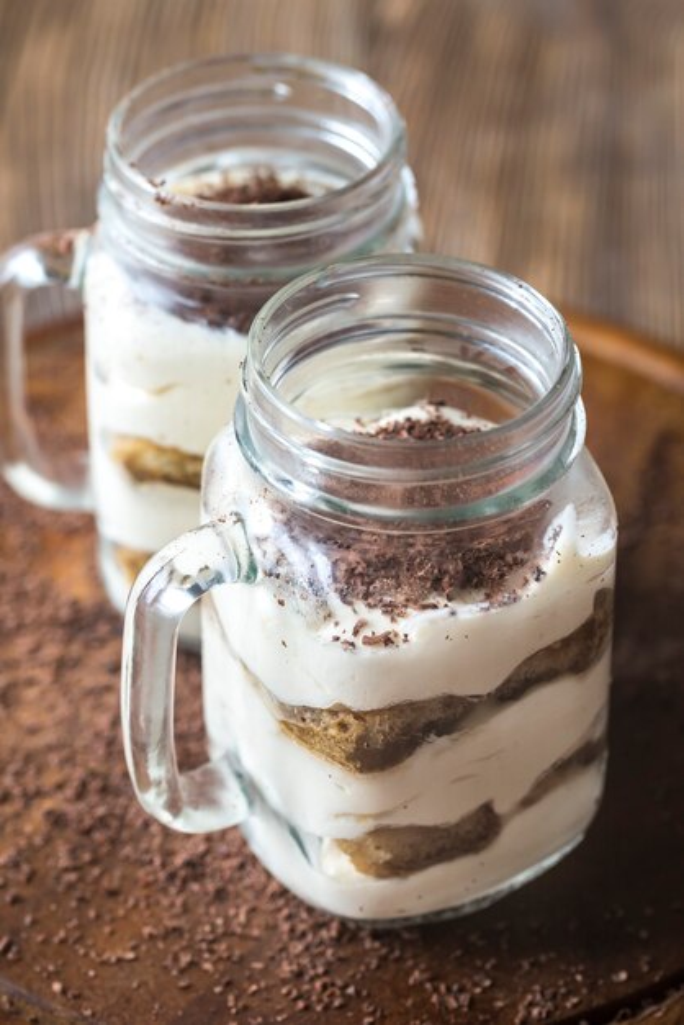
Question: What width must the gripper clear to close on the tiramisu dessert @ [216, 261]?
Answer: 7.1 cm.

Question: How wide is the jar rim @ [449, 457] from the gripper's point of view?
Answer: 6.6 cm.

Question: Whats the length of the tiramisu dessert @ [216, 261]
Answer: 12.8 cm.

